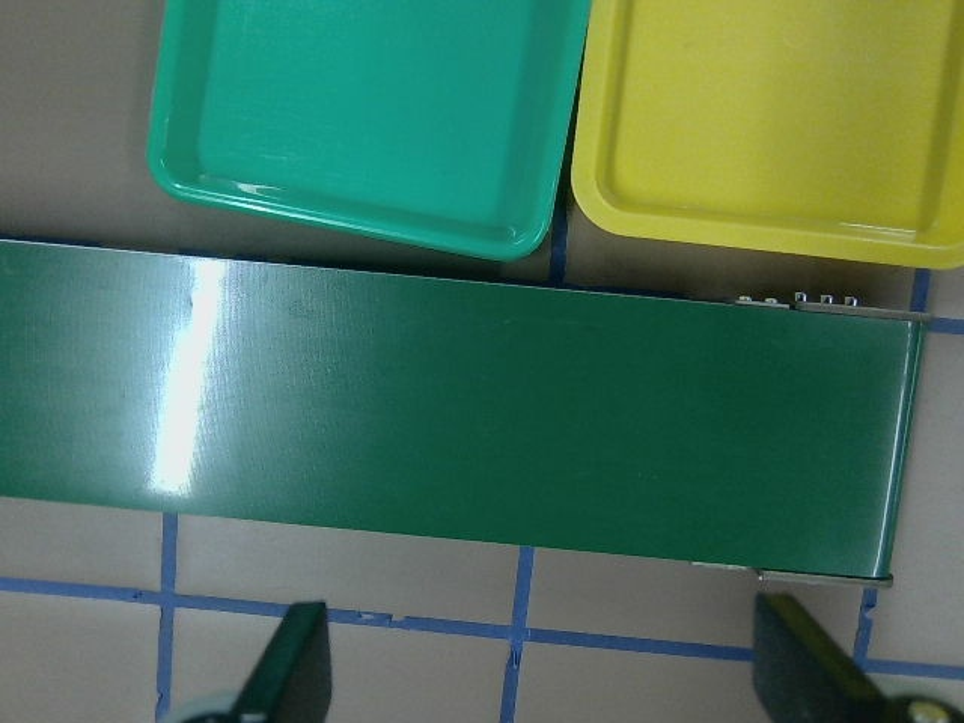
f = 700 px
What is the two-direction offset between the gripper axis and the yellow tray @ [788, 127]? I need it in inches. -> 7.0 inches right, 6.8 inches up
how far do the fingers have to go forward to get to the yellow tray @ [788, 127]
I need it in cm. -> 30.1 centimeters
